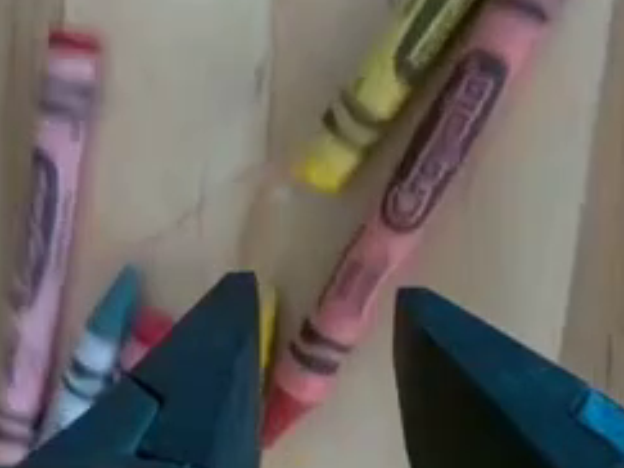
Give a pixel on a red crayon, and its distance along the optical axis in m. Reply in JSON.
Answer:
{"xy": [317, 340], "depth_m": 0.137}

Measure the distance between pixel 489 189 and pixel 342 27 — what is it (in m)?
0.033

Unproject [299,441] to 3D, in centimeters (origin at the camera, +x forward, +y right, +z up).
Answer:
(14.4, -0.2, -3.5)

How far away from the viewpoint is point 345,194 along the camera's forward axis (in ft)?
0.435

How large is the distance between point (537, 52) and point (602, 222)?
0.026m

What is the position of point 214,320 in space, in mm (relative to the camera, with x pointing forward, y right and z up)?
(91, -11, -9)

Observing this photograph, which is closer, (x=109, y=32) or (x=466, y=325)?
(x=466, y=325)

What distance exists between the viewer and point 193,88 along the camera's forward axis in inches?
5.38

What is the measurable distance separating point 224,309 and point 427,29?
0.174ft

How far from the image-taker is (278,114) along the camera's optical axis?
133mm

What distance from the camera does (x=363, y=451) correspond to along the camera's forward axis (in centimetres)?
14.1

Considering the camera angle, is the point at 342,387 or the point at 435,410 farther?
the point at 342,387

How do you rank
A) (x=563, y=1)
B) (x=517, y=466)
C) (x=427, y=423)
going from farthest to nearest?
(x=563, y=1) > (x=427, y=423) > (x=517, y=466)

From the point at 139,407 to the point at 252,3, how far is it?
79mm

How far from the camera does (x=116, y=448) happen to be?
64mm

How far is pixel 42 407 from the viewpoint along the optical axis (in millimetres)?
152

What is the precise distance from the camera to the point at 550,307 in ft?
0.418

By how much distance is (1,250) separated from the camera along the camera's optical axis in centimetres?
15.3
